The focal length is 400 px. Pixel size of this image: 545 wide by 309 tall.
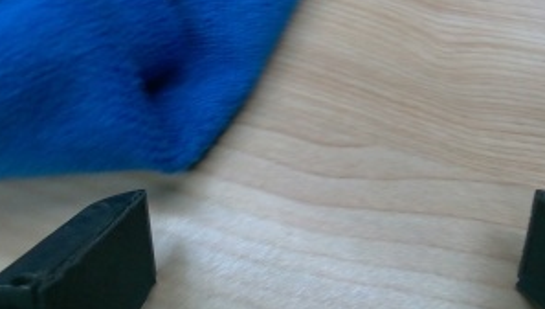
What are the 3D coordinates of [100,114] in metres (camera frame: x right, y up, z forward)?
(-0.046, 0.010, 0.111)

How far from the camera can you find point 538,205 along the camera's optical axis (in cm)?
7.5

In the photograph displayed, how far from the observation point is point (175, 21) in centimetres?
12.9

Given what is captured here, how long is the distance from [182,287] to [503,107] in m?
0.106

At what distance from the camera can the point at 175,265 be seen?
0.102m

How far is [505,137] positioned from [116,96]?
0.363ft

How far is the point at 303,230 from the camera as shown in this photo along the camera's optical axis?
10.3cm

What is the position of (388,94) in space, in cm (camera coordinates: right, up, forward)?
(3.6, 1.8, 12.2)

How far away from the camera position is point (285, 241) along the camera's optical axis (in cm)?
10.2

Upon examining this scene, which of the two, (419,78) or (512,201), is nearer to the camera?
(512,201)

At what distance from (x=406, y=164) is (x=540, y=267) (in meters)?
0.043

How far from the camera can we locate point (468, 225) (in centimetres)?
10.0

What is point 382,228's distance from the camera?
4.00 inches

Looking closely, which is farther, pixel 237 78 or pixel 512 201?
pixel 237 78

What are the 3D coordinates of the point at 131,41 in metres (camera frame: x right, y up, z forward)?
(-0.041, 0.032, 0.121)

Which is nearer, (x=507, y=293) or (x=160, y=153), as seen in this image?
(x=507, y=293)

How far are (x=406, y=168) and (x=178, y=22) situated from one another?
8.3cm

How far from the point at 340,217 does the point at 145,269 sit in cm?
4.9

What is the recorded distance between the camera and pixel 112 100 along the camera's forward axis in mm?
112

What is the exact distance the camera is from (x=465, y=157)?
0.110 m
